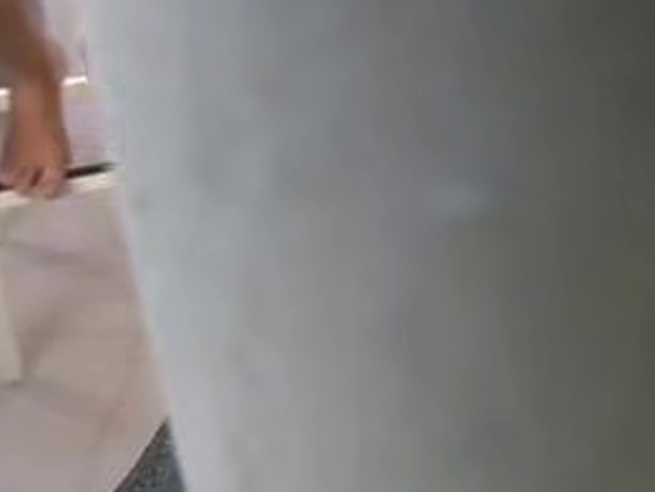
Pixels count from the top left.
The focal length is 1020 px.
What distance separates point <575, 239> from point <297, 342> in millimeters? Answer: 17 mm
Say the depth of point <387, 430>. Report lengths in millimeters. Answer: 58 mm
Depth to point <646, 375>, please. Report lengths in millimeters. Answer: 52 mm
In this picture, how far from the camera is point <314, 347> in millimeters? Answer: 58 mm
